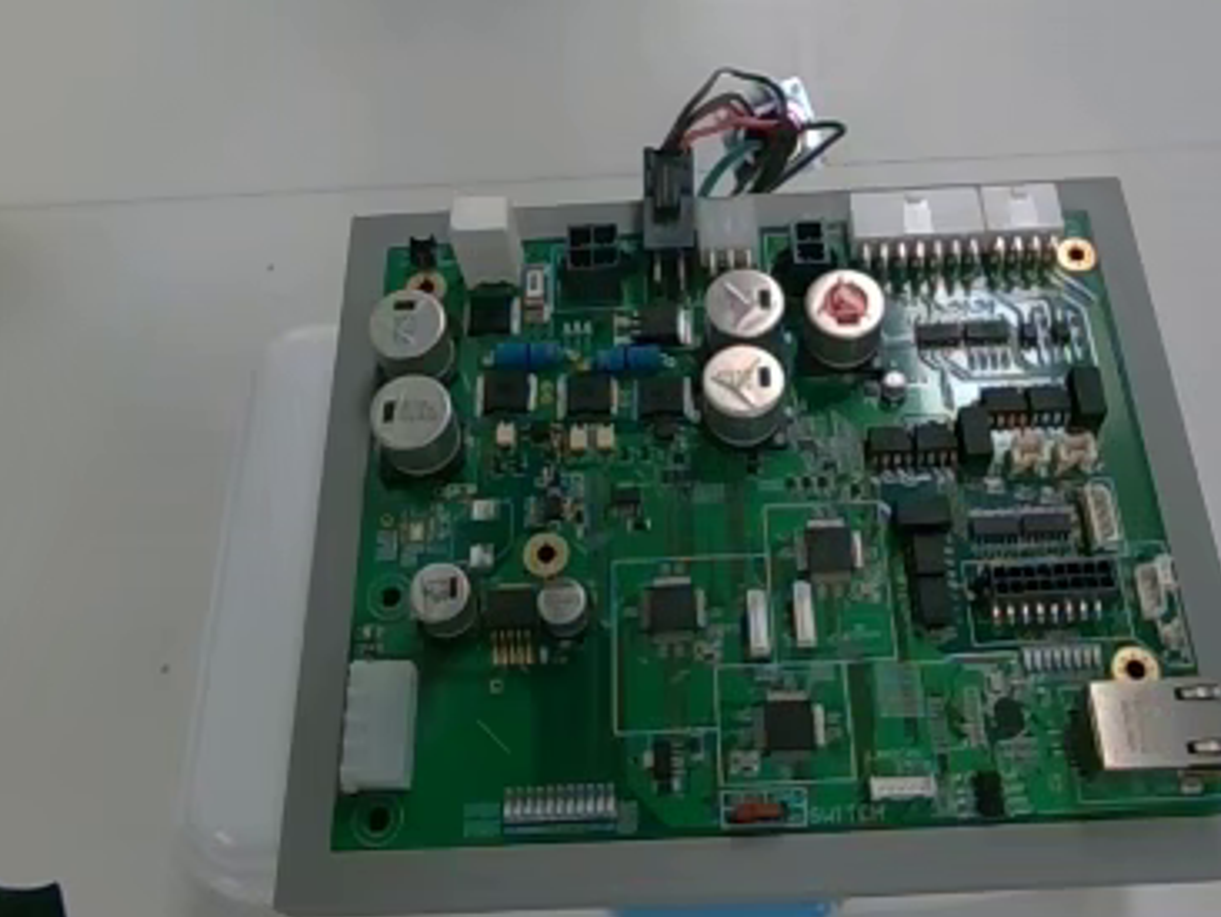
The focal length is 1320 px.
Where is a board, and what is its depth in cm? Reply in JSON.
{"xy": [872, 605], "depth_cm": 26.9}
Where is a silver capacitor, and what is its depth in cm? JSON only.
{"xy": [408, 428], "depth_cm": 27.9}
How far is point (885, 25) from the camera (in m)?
0.555
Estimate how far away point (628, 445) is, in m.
0.291
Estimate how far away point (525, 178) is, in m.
0.517
